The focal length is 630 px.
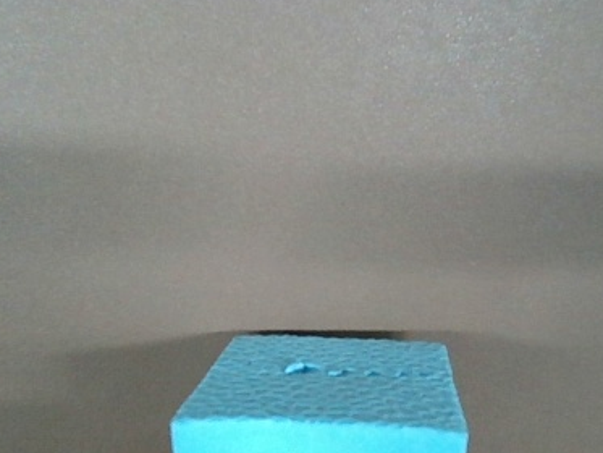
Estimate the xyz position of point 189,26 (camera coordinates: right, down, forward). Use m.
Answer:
(-0.029, -0.052, 0.170)

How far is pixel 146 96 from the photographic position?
6.77 inches

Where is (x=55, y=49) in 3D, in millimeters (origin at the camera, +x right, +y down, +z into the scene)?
(-62, -45, 168)

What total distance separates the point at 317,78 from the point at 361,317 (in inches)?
2.78

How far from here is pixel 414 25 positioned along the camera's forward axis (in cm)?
17.3

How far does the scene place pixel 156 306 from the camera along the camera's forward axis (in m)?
0.182

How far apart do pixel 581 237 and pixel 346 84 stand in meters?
0.087

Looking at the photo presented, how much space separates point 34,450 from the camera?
18.7 centimetres

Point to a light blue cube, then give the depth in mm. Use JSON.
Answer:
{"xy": [320, 418], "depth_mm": 124}

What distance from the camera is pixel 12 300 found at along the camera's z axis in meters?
0.179

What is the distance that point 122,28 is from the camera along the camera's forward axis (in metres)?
0.168

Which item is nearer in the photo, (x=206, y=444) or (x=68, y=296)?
(x=206, y=444)

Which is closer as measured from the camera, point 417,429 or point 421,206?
point 417,429

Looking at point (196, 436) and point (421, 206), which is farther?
point (421, 206)

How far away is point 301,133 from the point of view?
17.6cm

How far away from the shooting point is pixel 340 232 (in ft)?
0.598

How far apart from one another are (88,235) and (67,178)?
0.016m

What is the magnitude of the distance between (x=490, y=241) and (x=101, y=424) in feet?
0.419
